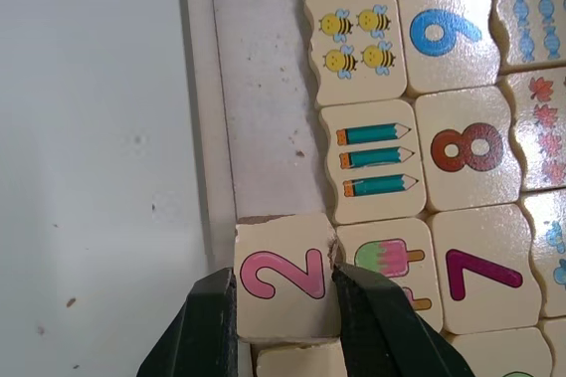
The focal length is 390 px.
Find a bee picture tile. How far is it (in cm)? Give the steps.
Pixel: (357, 59)
Edge pixels: (309, 54), (401, 43)
Size in the image = sqrt((401 - 309)^2 + (54 - 43)^2) = 93 px
Physical size ≈ 2.8 cm
Depth = focal length * physical size / size in the image = 390 * 2.8 / 93 = 11.7 cm
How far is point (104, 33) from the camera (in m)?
0.13
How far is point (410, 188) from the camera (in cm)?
11.5
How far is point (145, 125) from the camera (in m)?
0.12
